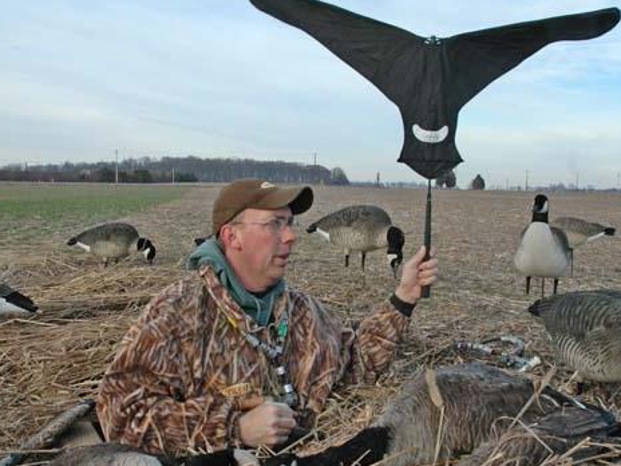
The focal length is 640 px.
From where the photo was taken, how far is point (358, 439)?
2.78m

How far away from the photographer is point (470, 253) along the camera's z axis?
1626cm

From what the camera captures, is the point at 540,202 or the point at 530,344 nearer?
the point at 530,344

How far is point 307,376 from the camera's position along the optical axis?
3.73 meters

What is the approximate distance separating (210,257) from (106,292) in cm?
442

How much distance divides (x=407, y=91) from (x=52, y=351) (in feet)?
13.0

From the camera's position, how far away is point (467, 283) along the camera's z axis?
11.3 metres

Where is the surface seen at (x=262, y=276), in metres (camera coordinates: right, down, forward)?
(-0.26, 0.24, 3.55)

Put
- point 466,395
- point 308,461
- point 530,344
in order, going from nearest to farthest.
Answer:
point 308,461 → point 466,395 → point 530,344

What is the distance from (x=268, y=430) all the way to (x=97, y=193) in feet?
210

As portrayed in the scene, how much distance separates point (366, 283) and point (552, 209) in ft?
128

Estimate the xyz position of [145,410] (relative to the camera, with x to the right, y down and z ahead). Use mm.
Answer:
(-863, 928, 3310)

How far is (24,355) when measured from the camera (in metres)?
5.42

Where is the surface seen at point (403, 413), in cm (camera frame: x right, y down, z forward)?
(44, 86, 299)

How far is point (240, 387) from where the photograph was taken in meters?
3.44

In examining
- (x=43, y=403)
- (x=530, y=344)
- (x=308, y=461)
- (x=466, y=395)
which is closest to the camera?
(x=308, y=461)

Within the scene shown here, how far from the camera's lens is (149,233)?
65.9 feet

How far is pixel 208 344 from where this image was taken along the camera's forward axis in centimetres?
349

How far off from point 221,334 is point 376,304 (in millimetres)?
4916

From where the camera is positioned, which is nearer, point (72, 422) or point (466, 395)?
point (466, 395)

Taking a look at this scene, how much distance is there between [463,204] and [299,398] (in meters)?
48.6

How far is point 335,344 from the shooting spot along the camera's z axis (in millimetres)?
3899

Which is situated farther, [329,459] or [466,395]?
[466,395]
